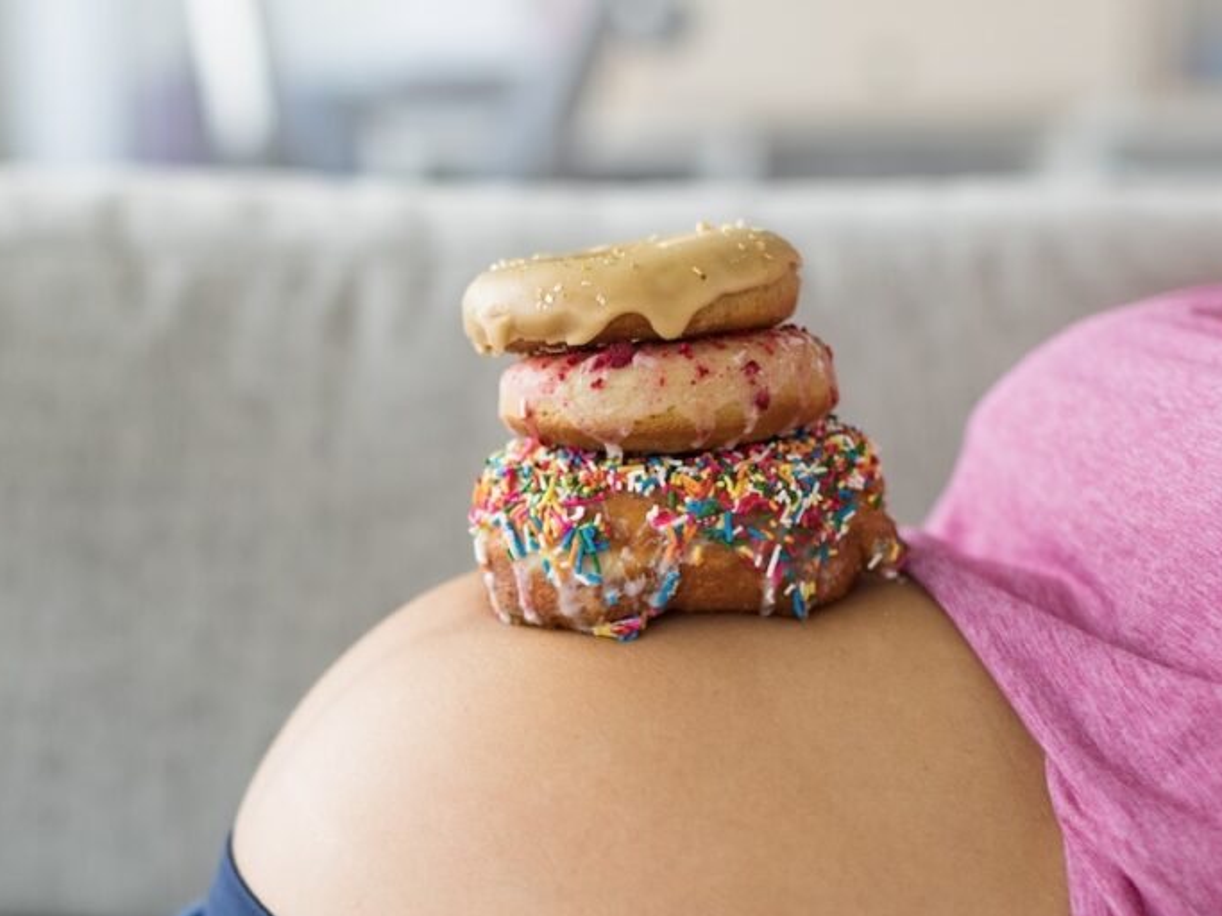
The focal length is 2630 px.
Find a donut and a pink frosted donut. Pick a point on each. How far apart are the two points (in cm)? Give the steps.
Donut: at (680, 528), depth ~ 64.3 cm
Pink frosted donut: at (671, 392), depth ~ 64.0 cm
Gap in the image plane ~ 3.3 cm
Depth gap = 64.3 - 64.0 = 0.3 cm
Straight-line distance = sqrt(gap in the image plane**2 + depth gap**2) = sqrt(3.3**2 + 0.3**2) = 3.3 cm
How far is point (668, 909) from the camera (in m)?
0.614
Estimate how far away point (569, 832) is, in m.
0.629
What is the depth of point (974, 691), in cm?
65.4
